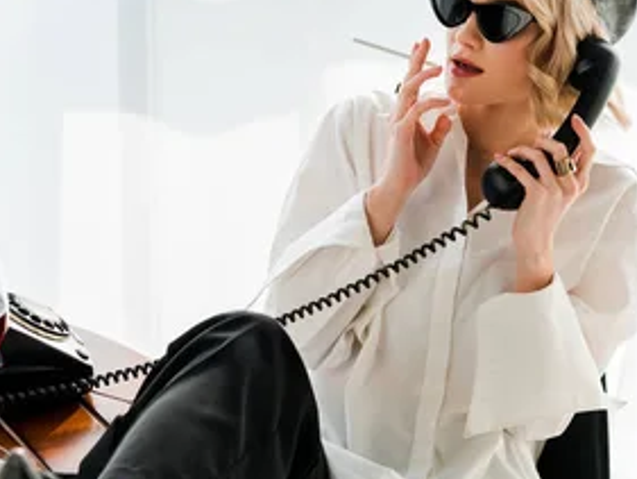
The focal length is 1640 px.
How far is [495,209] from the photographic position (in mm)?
1900

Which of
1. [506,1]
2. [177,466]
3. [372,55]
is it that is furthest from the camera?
[372,55]

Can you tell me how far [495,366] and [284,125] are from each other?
123 centimetres

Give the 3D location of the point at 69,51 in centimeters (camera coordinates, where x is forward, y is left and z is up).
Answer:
(296, 45, 34)

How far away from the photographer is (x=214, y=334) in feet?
5.33

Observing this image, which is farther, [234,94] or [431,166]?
[234,94]

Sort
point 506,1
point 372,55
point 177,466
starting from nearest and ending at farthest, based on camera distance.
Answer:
1. point 177,466
2. point 506,1
3. point 372,55

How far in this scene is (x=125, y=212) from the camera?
3.03 meters

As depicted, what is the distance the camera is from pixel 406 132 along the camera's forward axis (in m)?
1.84

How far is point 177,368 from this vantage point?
5.27ft

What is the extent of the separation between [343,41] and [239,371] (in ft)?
4.58

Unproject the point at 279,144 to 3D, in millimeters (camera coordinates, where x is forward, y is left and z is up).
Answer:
(2967, 69, 172)

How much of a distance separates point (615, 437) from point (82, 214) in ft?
3.47

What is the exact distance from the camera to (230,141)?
9.72ft

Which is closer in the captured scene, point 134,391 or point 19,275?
point 134,391

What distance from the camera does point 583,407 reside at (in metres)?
1.83

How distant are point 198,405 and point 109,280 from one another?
1.62 m

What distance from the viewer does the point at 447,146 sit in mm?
1941

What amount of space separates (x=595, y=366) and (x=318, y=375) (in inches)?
13.4

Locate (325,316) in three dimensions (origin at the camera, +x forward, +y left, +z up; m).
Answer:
(1.87, -0.01, -0.09)

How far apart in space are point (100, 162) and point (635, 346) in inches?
40.3

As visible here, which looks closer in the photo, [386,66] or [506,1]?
[506,1]

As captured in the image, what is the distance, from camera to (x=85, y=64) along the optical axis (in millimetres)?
2968
